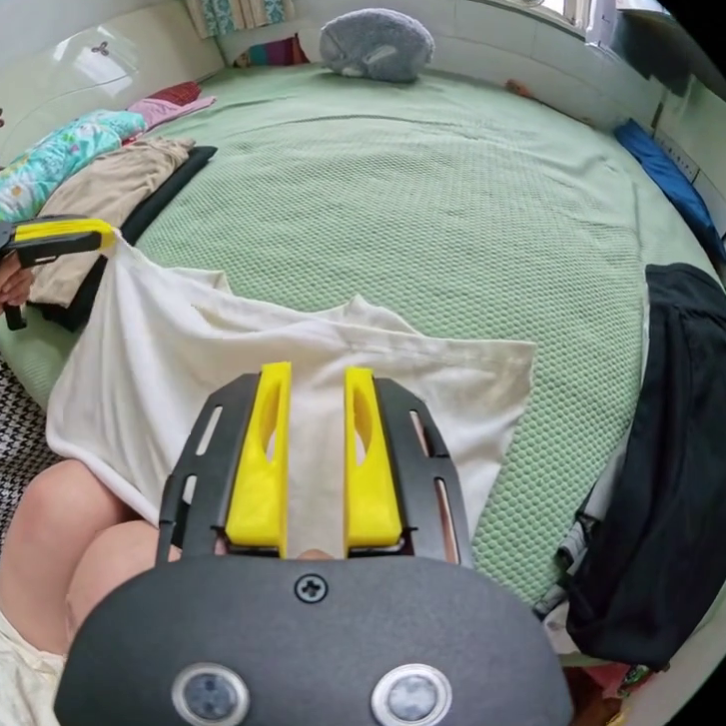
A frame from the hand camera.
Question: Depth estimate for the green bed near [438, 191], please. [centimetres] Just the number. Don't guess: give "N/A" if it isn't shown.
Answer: 31.7

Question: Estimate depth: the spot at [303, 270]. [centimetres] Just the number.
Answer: 25.9

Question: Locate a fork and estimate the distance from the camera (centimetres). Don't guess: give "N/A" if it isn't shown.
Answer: N/A

